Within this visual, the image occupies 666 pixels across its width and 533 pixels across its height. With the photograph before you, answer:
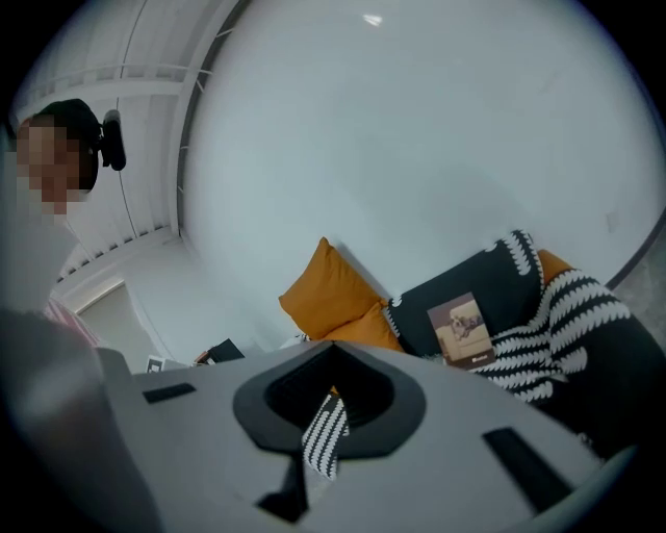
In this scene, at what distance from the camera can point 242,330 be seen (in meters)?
1.664

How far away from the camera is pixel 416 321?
0.489 m

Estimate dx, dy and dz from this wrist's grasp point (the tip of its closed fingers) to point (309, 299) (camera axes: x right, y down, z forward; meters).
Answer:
(-0.090, 0.092, 0.514)

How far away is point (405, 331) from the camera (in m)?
0.518

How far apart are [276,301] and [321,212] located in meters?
0.700

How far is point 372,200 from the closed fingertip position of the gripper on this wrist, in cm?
46.4

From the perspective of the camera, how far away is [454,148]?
300mm

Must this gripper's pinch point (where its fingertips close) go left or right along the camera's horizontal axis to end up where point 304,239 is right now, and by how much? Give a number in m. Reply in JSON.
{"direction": "left", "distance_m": 0.120}

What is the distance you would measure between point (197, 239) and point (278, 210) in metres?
1.420

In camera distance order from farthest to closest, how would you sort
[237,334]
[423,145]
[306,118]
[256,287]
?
1. [237,334]
2. [256,287]
3. [306,118]
4. [423,145]

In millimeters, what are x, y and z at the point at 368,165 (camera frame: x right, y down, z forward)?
(107, -300, 429)

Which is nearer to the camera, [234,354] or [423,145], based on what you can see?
[423,145]

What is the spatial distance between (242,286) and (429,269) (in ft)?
4.230

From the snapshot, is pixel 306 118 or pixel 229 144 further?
pixel 229 144

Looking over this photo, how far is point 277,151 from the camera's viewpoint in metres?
0.545

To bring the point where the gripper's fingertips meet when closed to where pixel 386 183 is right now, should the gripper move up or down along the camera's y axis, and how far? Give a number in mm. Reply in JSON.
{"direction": "up", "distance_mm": 292}

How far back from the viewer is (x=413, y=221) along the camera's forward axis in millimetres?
440

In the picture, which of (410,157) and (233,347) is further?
(233,347)

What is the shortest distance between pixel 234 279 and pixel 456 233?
1.479 metres

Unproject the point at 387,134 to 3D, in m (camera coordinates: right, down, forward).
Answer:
(0.154, -0.368, 0.365)

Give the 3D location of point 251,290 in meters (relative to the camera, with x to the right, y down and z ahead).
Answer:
(-0.639, 0.215, 1.131)

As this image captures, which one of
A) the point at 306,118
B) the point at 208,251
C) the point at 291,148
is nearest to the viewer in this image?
the point at 306,118

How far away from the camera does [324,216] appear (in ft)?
1.895

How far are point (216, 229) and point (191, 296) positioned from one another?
1041 mm

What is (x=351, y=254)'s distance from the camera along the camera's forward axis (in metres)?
0.595

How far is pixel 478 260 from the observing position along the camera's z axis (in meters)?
0.367

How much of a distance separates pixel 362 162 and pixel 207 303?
2.054 meters
